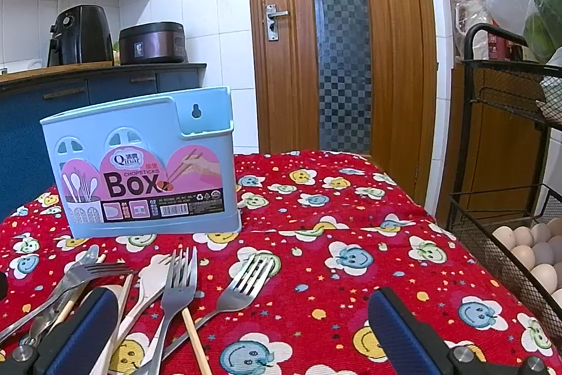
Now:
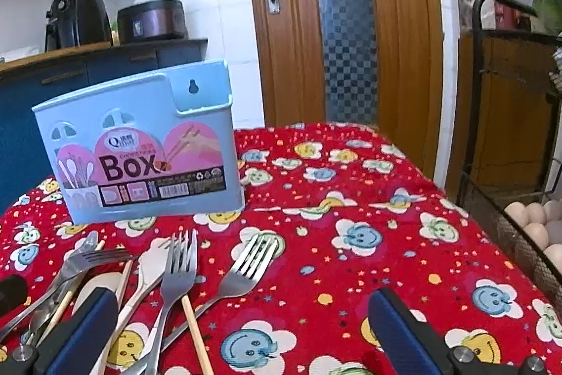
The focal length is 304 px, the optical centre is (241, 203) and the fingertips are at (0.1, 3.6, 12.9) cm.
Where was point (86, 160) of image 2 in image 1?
[91, 175]
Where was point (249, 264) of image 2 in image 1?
[246, 281]
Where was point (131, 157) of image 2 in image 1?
[135, 175]
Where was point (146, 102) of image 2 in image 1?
[152, 123]
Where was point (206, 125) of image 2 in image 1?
[208, 148]
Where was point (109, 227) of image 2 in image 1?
[110, 242]
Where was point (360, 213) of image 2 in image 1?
[352, 236]
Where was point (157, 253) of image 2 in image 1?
[158, 268]
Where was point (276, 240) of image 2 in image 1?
[272, 260]
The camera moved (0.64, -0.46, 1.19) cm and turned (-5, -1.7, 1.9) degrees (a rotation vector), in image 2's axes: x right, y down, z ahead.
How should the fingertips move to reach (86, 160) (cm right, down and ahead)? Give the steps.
Match in image 1: (91, 175)
Lens distortion: too large to triangulate
Depth by eye: about 25.0 cm
Right of the camera: about -14.2 cm
Down from the camera: about -4.0 cm
From the fingertips = (right, down, depth) - fingertips = (-14.2, -4.0, 25.0) - (0.1, 3.6, 12.9) = (-14.3, -7.6, 12.1) cm
Would closing now pinch that exact spot? no
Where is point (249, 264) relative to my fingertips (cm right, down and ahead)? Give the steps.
Match in image 1: (246, 281)
Lens distortion: too large to triangulate
Depth by eye: about 20.8 cm
Right of the camera = (x - centre x) * depth / focal length = (249 - 241) * 20.8 / 304 = 0.5 cm
Down from the camera = (y - centre y) * depth / focal length = (264 - 203) * 20.8 / 304 = 4.2 cm
From the fingertips = (right, down, depth) - fingertips = (0.5, 4.2, 20.8) - (0.1, 3.6, 12.9) = (0.4, 0.6, 7.9) cm
Would closing now pinch that exact spot? no
